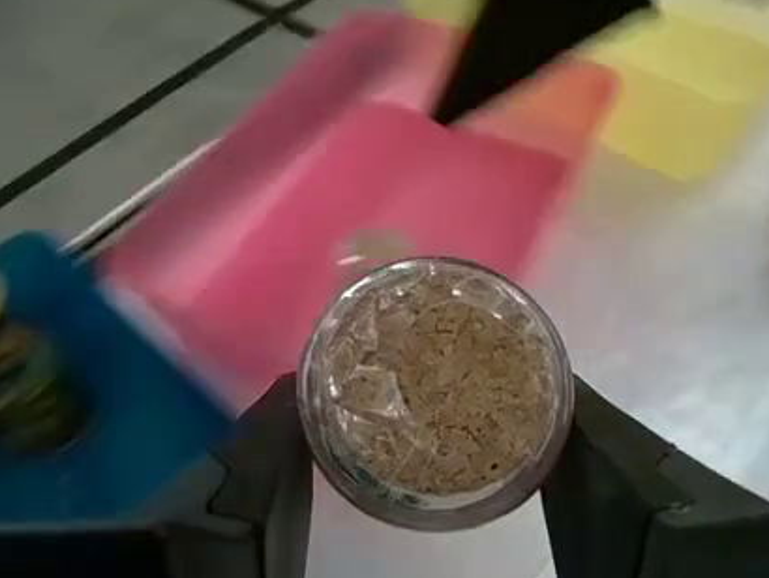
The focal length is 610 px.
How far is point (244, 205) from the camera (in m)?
0.407
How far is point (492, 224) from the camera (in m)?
0.382
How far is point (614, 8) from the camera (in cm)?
18.8
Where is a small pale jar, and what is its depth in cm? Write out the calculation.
Pixel: (434, 391)
Edge pixels: (311, 333), (557, 456)
Span in pixels = sqrt((557 - 311)**2 + (456 - 333)**2) = 275 px
Real span ~ 3.8 cm
Depth = focal length * real span / span in pixels = 610 * 3.8 / 275 = 8.4 cm
